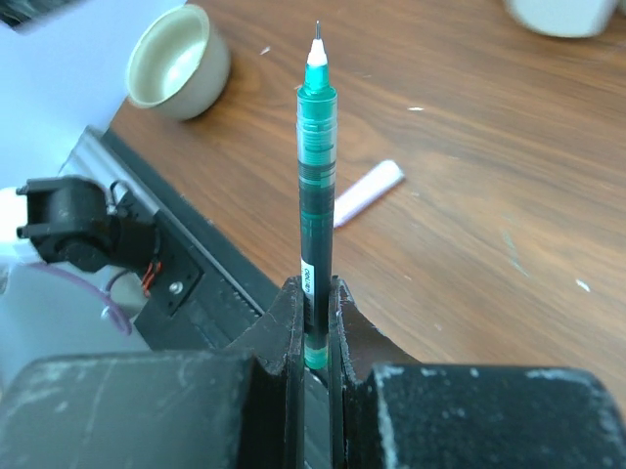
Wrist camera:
Operator: Between the green pen at pixel (315, 176) and the spot at pixel (256, 130), which is nearer the lens?
Robot: green pen at pixel (315, 176)
Operator: Can you tell if the spot at pixel (5, 206) is more than 250 mm away from the camera? Write 1 for yes and 0 for no.
Robot: 1
Operator: Farther one, the spot at pixel (607, 233) or the spot at pixel (358, 189)?
Robot: spot at pixel (358, 189)
